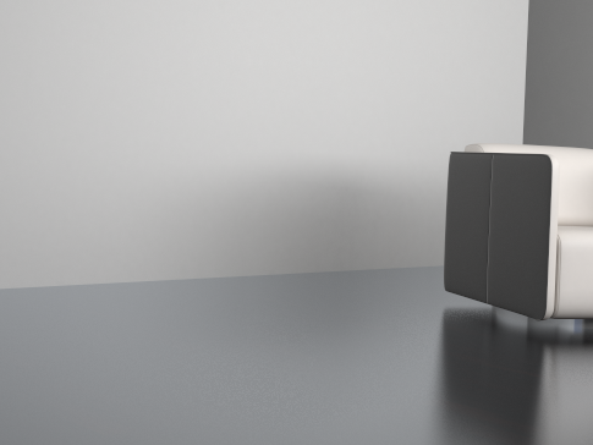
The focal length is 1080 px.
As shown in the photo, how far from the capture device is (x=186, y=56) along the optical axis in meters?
5.05

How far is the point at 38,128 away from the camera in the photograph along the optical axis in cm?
458

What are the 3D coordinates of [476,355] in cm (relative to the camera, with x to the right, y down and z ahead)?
(58, 42, 348)

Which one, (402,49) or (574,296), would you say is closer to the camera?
(574,296)

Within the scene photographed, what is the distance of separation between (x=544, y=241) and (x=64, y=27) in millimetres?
2221

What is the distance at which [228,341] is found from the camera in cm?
353

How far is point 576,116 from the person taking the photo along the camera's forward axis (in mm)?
8167

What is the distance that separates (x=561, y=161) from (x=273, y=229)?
1565mm

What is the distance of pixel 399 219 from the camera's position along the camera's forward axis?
6.12 metres

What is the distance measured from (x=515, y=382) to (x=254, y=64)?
2696 millimetres

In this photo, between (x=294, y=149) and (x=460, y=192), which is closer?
(x=460, y=192)

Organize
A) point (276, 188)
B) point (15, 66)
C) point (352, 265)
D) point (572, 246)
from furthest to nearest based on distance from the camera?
point (352, 265) > point (276, 188) > point (15, 66) > point (572, 246)

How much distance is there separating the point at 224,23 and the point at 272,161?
75cm

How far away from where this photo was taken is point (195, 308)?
422 cm

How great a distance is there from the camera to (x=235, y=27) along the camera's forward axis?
5.23 meters

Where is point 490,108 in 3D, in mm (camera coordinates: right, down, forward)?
(1205, -708, 6604)

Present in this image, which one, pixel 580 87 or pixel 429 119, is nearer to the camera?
pixel 429 119

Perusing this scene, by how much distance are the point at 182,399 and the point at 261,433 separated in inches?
14.0

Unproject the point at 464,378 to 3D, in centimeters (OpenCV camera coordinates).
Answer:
(48, 44, 311)

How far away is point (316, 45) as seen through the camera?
5595mm

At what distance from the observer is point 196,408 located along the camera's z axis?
261 cm

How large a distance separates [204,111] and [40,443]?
120 inches

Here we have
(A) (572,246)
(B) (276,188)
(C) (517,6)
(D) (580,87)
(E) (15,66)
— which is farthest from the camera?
(D) (580,87)
